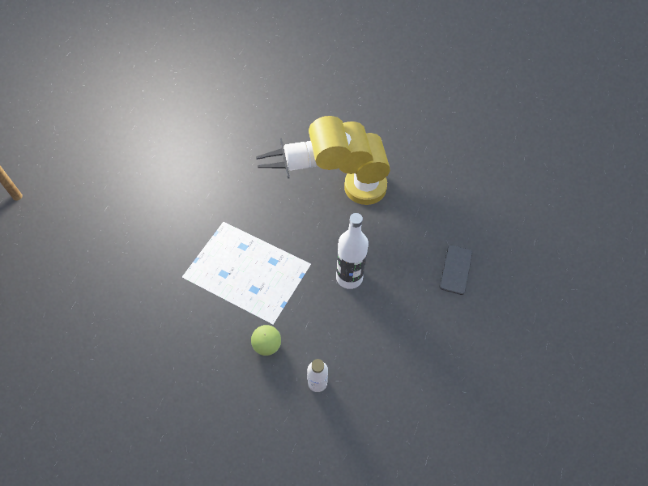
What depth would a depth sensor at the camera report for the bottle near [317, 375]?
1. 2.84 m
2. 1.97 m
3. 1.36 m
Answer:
3
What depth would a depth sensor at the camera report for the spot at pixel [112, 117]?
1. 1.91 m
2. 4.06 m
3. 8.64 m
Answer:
1
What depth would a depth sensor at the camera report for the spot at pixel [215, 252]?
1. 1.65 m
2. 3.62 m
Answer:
1
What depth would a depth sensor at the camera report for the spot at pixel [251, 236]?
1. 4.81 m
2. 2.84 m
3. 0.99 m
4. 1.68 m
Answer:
4
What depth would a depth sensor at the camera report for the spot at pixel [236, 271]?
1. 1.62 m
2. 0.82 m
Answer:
1
